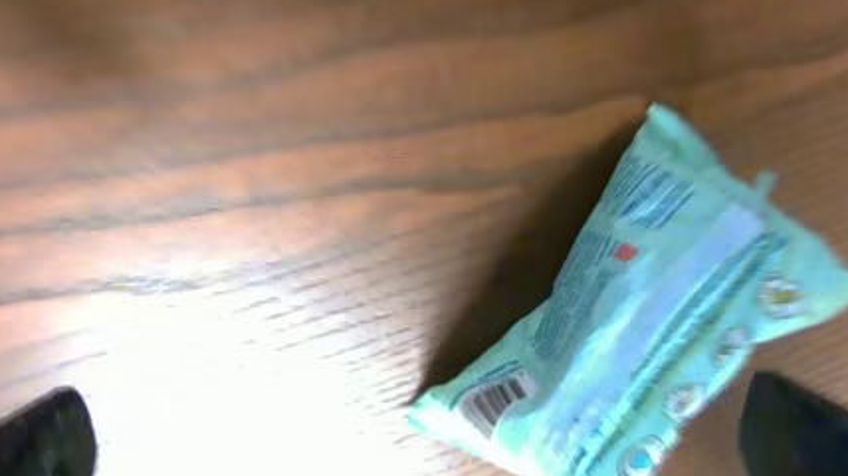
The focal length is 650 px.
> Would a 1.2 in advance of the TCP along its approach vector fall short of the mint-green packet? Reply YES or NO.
YES
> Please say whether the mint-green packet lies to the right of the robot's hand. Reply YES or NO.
YES
